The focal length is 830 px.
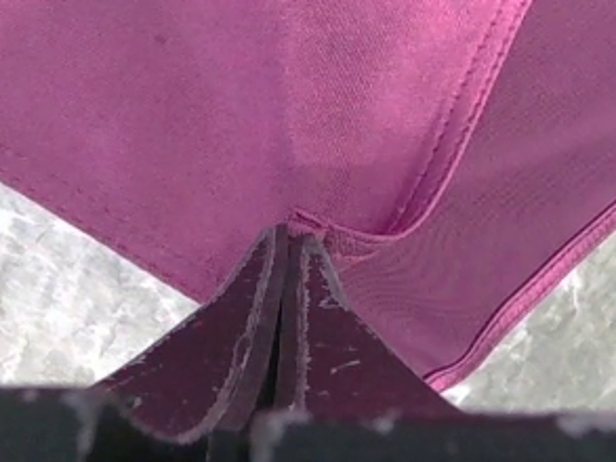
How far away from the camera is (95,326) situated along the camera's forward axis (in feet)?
0.689

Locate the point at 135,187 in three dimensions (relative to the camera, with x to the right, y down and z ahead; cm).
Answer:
(-3.9, -1.0, 18.8)

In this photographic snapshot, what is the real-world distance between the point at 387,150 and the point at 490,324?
0.073 meters

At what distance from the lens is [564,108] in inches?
8.31

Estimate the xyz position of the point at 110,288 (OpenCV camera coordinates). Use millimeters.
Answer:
(-48, 14, 206)

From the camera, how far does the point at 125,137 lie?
181 millimetres

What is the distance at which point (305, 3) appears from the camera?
17.6 centimetres

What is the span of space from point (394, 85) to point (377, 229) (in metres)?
0.037

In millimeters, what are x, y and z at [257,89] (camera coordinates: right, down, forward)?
(-11, -32, 182)

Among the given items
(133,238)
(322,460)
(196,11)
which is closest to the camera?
(322,460)

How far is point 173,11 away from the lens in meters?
0.170

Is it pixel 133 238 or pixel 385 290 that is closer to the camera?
pixel 133 238

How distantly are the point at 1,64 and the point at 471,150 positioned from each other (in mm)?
114

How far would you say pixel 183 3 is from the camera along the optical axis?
0.170 meters

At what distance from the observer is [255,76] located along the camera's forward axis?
18.1cm

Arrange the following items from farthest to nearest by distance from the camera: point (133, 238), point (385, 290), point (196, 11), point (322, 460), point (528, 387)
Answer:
point (528, 387)
point (385, 290)
point (133, 238)
point (196, 11)
point (322, 460)

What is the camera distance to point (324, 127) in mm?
190

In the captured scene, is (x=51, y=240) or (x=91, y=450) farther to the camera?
(x=51, y=240)

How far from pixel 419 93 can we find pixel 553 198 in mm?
57

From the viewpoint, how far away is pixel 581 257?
23.7 centimetres

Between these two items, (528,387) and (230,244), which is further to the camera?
(528,387)

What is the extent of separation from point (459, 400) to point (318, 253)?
13.6 cm

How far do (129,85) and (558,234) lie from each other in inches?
4.97
